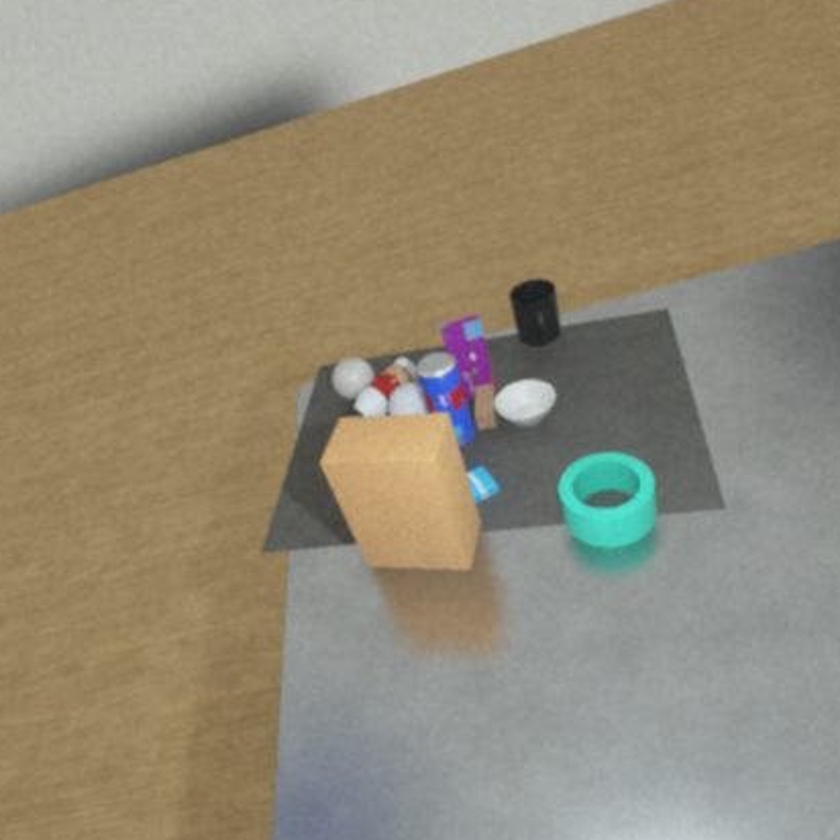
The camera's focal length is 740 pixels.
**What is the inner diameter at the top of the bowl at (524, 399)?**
~8.1cm.

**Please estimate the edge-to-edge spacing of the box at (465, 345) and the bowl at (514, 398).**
~3.6cm.

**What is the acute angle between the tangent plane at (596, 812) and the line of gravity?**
~90 deg.

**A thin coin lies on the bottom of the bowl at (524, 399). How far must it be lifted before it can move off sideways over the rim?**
~2.8cm.

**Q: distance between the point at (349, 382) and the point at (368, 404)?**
~6.5cm.

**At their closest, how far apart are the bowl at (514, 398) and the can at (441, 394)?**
~3.6cm.

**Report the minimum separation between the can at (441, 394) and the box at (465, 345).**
~4.8cm.

